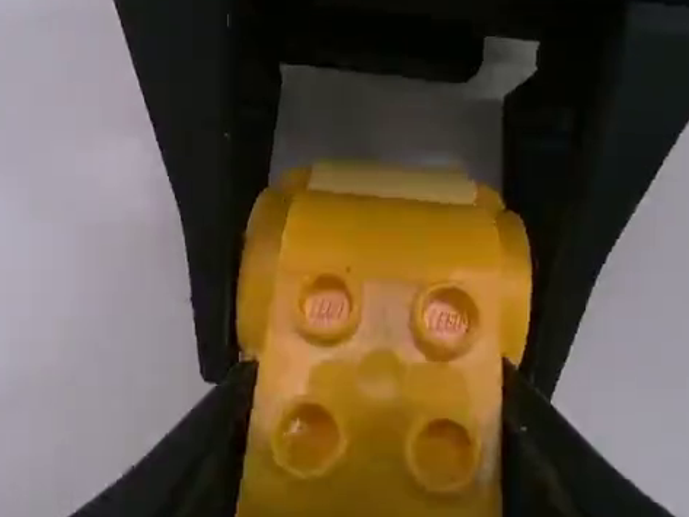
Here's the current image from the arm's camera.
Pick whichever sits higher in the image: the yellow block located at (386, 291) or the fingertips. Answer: The yellow block located at (386, 291).
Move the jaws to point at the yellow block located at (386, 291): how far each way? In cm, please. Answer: 0.2cm to the right, 2.4cm up.
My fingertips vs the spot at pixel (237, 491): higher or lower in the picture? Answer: Higher.
